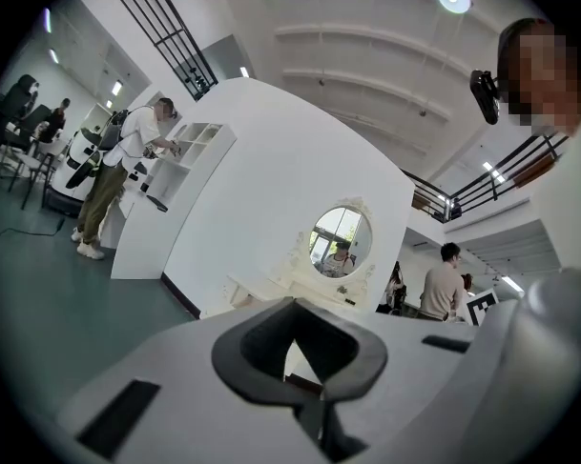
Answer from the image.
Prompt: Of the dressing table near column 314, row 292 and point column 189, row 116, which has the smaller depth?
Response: The dressing table near column 314, row 292

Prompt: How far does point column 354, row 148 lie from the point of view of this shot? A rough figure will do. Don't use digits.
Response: One hundred twenty-three centimetres

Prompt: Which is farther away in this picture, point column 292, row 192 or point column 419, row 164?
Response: Point column 419, row 164

